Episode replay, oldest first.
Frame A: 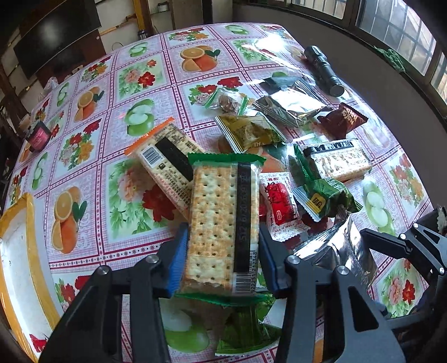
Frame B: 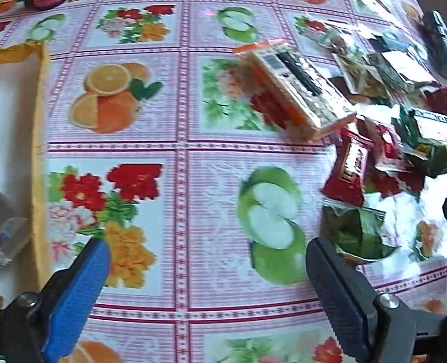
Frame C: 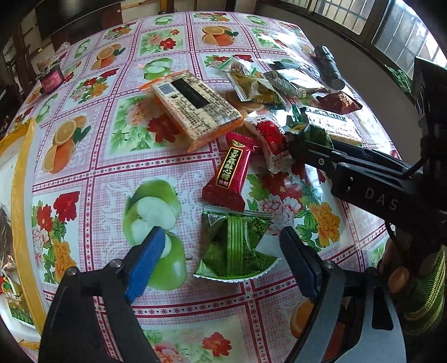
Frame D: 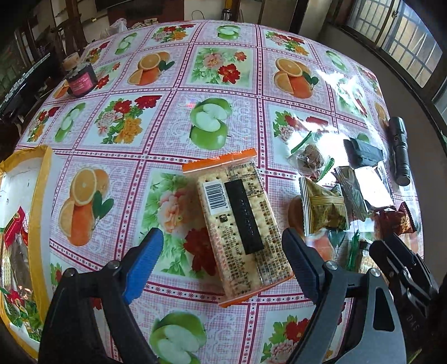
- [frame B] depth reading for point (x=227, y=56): 26.8 cm.
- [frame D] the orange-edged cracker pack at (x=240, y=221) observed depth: 12.6 cm.
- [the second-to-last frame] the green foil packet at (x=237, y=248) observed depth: 8.9 cm.
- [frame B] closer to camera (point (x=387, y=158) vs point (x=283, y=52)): Point (x=387, y=158).
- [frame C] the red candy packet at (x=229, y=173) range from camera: 12.6 cm.
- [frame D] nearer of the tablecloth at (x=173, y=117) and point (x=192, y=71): The tablecloth at (x=173, y=117).
